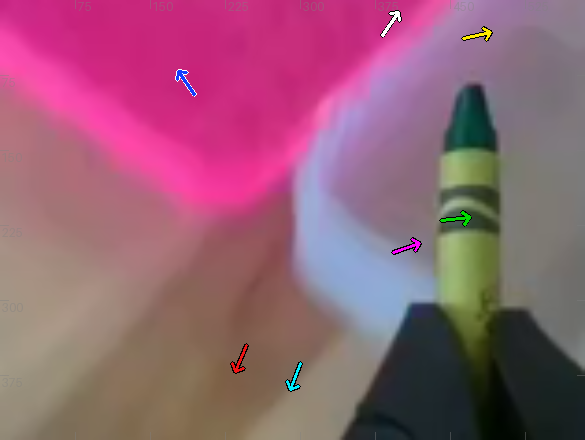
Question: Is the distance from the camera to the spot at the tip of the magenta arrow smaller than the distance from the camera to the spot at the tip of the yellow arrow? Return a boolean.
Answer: true

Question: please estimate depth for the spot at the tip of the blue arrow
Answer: 238mm

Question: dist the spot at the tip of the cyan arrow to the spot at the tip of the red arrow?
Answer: 13mm

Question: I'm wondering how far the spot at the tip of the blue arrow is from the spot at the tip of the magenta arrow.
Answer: 82mm

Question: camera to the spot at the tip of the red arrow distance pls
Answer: 194mm

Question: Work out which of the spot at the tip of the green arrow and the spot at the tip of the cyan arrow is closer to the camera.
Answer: the spot at the tip of the green arrow

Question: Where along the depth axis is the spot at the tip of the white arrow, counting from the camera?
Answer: 264mm

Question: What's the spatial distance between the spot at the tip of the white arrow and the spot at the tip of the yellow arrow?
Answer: 30mm

